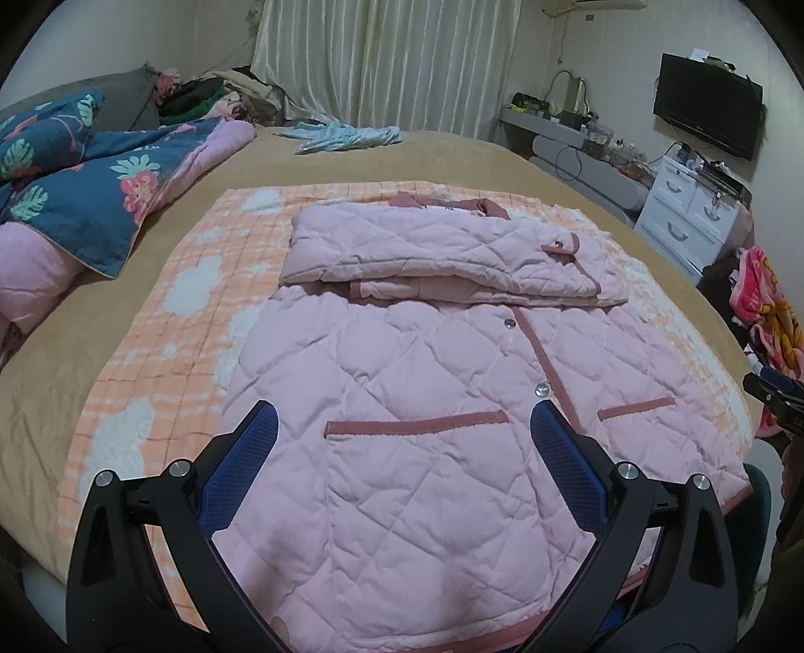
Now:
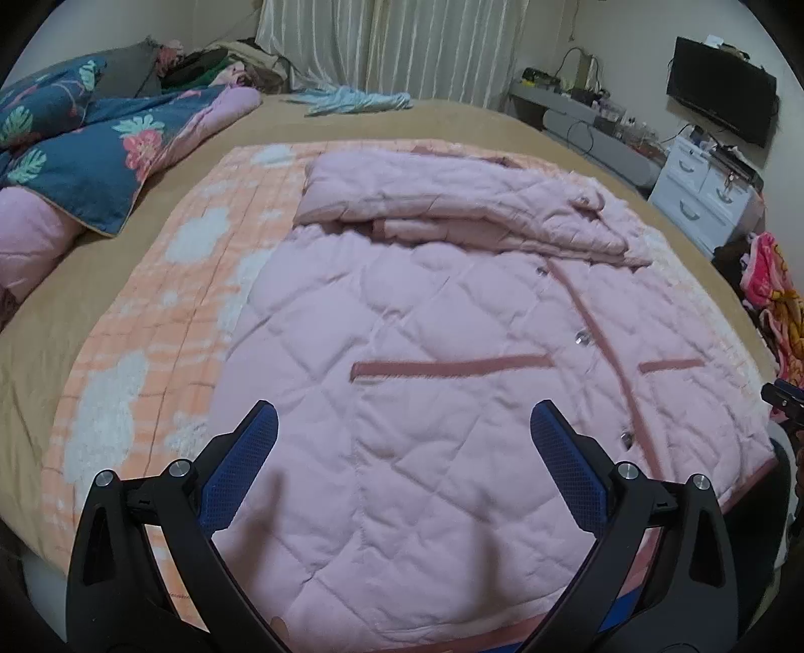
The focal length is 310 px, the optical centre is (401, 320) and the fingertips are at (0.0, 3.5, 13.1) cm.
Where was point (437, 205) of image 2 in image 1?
[408, 267]
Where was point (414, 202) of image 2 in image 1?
[387, 264]
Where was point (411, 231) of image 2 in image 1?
[385, 291]
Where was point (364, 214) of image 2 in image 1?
[341, 276]
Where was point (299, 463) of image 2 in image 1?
[282, 505]
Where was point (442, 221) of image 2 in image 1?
[414, 280]
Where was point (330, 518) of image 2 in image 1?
[307, 547]
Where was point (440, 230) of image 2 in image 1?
[412, 288]
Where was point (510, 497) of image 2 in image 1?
[454, 536]
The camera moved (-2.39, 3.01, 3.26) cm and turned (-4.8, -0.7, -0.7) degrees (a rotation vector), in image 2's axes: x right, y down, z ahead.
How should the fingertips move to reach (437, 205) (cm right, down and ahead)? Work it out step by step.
Same point in image 1: (408, 267)
Lens distortion: too large to triangulate
Depth ~ 29.4 cm
Right of the camera ~ 3.6 cm
Down from the camera ~ -11.5 cm
Offset = (right, down, depth) - fingertips = (3.6, -11.5, 29.4) - (0.0, 3.5, 13.1) = (3.6, -15.0, 16.3) cm
Between the fingers? no
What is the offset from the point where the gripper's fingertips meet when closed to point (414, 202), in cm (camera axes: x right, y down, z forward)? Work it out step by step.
Same point in image 1: (387, 264)
Lens distortion: too large to triangulate
Depth ~ 29.4 cm
Right of the camera ~ 1.3 cm
Down from the camera ~ -11.8 cm
Offset = (right, down, depth) - fingertips = (1.3, -11.8, 29.4) - (0.0, 3.5, 13.1) = (1.3, -15.3, 16.3) cm
Between the fingers? no
